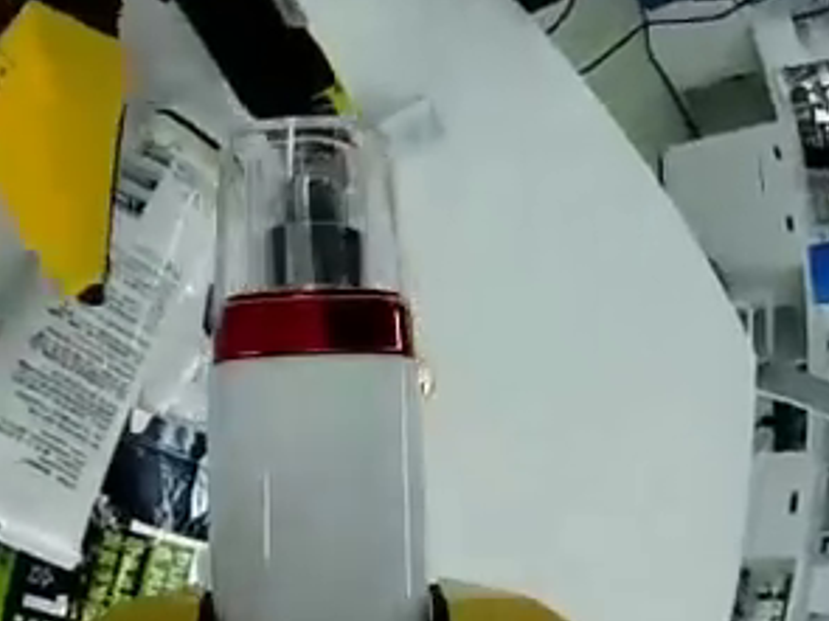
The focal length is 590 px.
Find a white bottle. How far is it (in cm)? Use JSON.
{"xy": [318, 580], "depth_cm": 8.5}
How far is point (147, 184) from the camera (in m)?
0.187
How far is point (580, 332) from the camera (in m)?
0.410
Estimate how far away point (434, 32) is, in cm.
34.4
